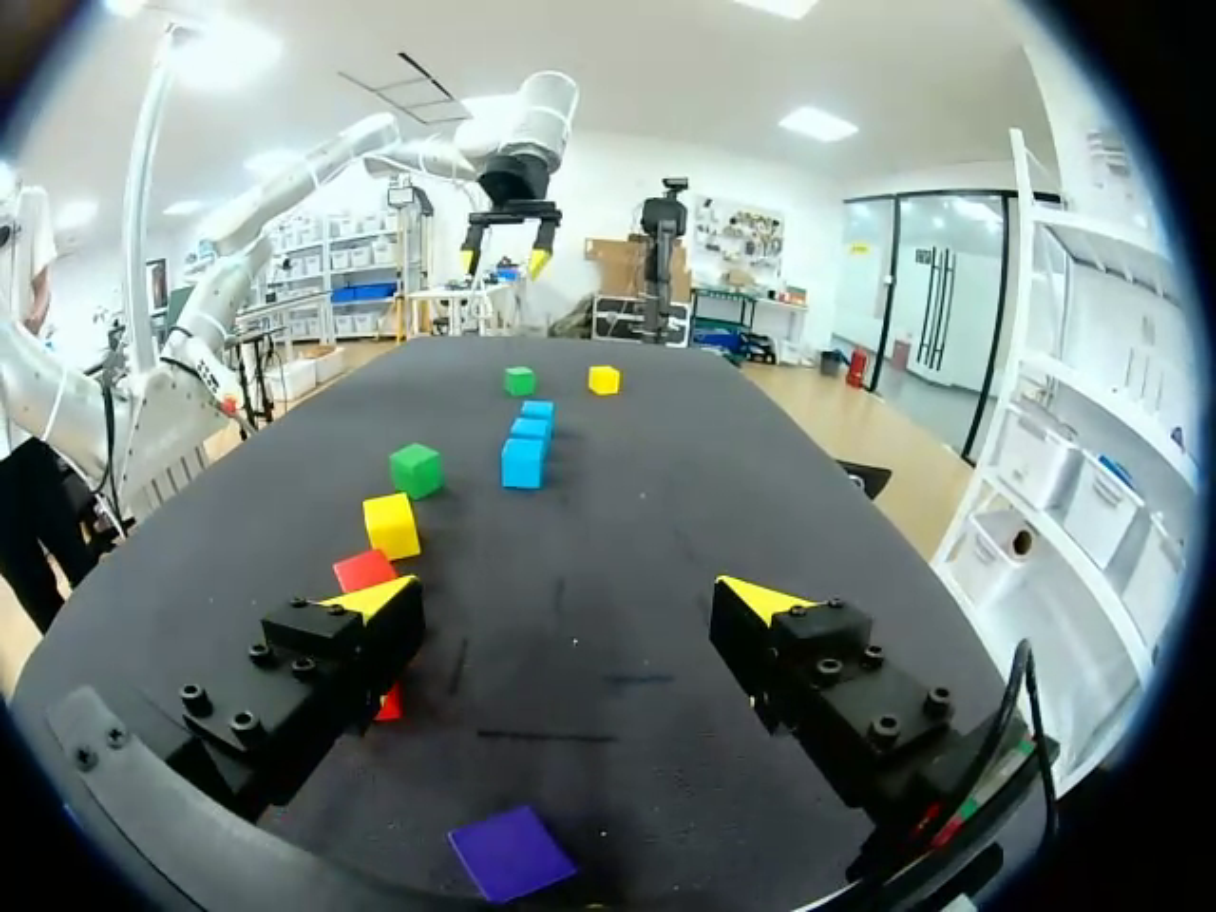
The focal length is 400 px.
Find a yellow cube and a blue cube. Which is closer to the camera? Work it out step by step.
Yellow cube: pixel (390, 523), depth ≈ 22.0 cm
Blue cube: pixel (521, 455), depth ≈ 31.0 cm
Compare the depths: 22.0 < 31.0
Closer: yellow cube
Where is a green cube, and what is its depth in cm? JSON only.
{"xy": [415, 466], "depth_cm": 28.2}
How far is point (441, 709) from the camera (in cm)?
14.3
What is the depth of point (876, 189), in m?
3.08
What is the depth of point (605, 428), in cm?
43.3
